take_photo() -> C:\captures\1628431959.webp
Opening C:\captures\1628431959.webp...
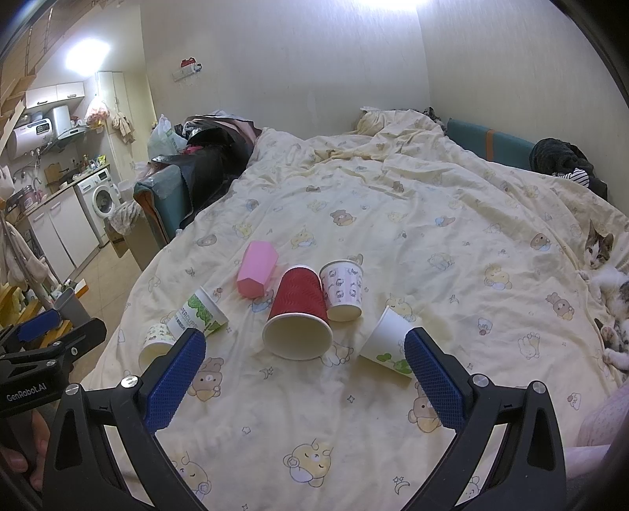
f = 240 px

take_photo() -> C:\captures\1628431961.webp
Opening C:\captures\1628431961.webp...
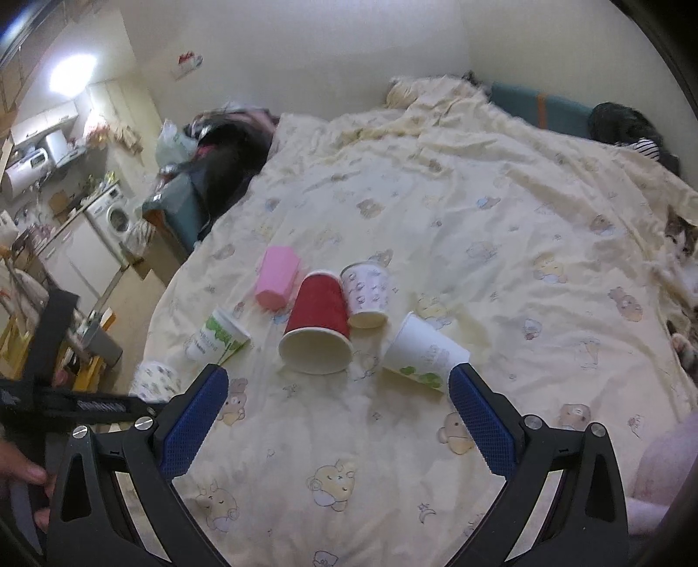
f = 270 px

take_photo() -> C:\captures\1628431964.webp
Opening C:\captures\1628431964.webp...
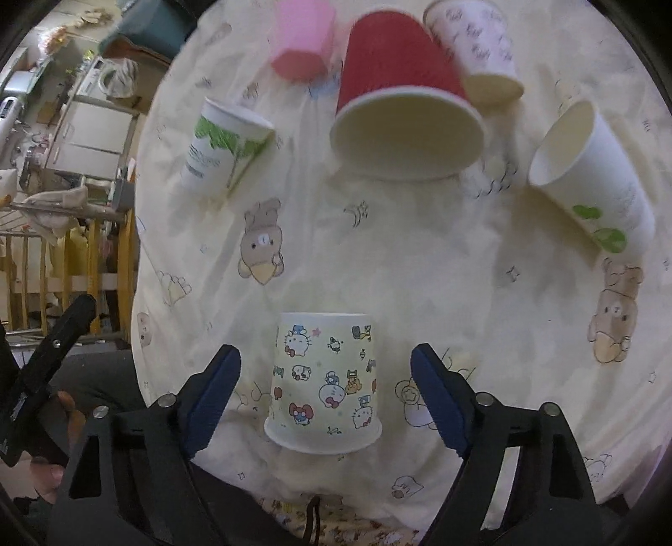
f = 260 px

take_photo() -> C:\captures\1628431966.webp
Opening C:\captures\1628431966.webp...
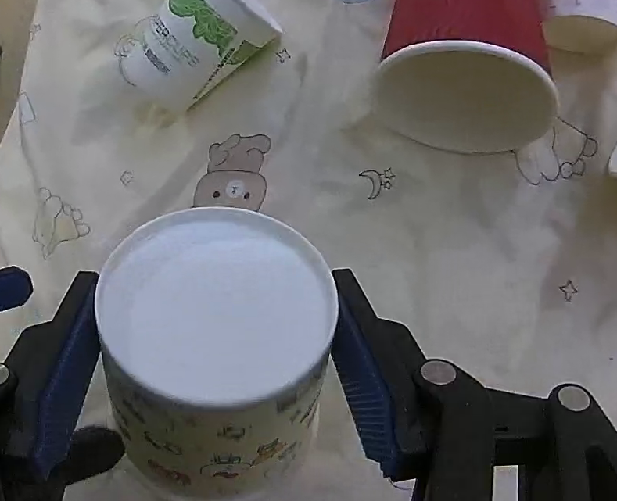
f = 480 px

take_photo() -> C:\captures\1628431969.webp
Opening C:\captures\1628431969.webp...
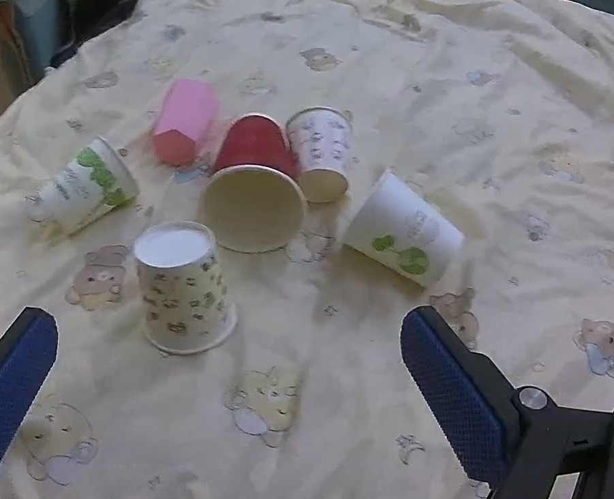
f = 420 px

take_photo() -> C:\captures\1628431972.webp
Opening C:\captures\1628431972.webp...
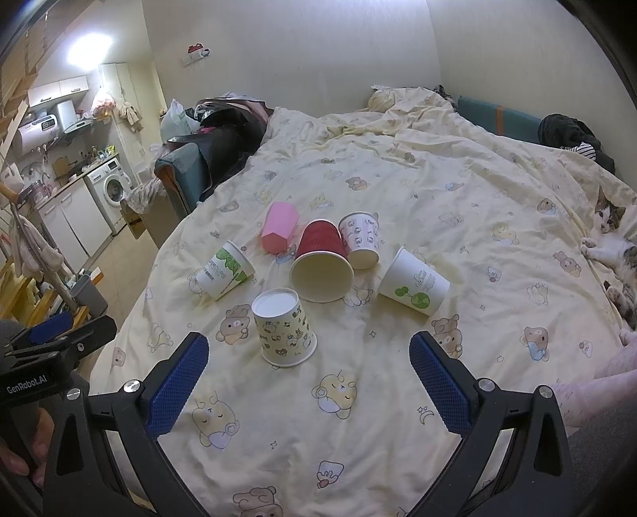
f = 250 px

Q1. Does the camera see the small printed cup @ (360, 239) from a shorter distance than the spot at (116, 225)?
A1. Yes.

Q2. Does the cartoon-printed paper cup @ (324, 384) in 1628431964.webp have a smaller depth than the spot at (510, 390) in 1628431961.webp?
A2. Yes.

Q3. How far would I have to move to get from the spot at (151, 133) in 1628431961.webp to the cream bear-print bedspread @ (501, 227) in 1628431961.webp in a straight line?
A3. 149.2 inches.

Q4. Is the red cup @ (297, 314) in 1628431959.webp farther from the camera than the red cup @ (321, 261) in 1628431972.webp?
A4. No.

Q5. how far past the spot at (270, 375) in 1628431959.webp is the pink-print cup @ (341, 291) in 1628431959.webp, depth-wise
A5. 1.7 inches.

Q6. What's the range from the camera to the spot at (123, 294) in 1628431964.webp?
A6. 44.8 inches.

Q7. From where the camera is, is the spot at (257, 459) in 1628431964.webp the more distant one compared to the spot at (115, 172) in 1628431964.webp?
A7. No.

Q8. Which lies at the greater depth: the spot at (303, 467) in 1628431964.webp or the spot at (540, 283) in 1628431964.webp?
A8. The spot at (303, 467) in 1628431964.webp.

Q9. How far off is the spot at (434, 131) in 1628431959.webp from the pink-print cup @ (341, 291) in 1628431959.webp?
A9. 46.2 inches.

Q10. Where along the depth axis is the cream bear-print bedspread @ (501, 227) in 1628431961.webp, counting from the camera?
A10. 15.8 inches.

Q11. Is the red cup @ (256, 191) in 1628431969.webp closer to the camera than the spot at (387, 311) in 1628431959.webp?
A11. No.

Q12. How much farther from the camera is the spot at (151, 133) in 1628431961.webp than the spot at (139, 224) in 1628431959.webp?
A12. 62.8 inches.

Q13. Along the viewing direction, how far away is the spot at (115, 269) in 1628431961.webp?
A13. 78.9 inches.

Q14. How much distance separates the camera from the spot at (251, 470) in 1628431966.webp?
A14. 4.5 inches.

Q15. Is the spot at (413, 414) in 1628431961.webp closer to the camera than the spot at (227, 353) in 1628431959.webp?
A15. Yes.

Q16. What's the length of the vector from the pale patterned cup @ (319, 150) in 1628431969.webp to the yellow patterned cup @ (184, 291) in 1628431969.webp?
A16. 7.3 inches.

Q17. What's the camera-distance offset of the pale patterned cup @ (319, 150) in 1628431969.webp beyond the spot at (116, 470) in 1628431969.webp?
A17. 6.2 inches.

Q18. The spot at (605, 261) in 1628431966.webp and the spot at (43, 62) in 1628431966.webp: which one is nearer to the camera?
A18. The spot at (605, 261) in 1628431966.webp.

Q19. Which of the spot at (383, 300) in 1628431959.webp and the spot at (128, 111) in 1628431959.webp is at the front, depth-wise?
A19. The spot at (383, 300) in 1628431959.webp.

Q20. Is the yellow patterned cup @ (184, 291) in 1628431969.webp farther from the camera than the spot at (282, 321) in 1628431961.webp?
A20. No.

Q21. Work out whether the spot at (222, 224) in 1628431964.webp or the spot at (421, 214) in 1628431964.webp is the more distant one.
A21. The spot at (222, 224) in 1628431964.webp.

